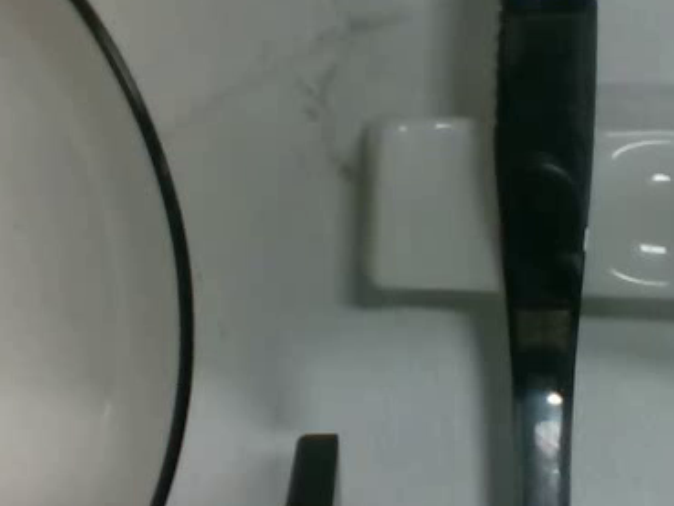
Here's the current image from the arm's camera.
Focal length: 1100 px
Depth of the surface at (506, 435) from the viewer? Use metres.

Roughly 0.217 m.

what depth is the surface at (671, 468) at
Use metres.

Roughly 0.217 m.

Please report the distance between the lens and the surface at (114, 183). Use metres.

Roughly 0.209 m.

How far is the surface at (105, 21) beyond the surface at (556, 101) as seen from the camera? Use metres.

Roughly 0.030 m.

